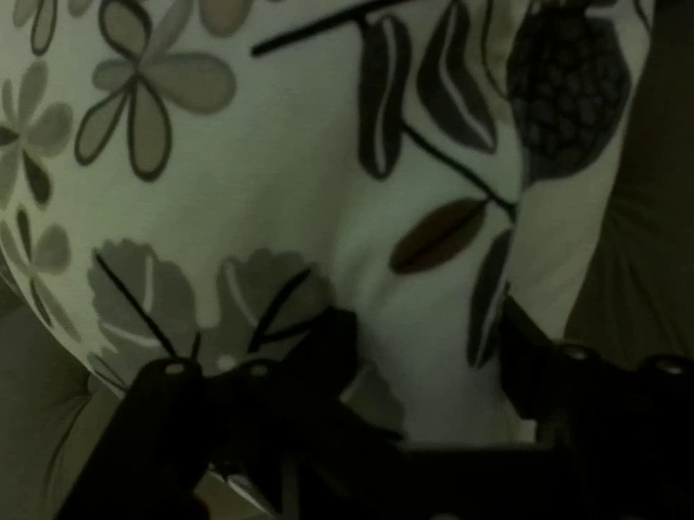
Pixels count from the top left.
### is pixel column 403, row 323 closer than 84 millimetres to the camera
No.

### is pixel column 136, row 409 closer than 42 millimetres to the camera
No.

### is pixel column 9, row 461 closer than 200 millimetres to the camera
No.

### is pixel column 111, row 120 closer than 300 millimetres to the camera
Yes.

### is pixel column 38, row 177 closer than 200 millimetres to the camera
Yes.

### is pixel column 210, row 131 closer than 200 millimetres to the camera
Yes.

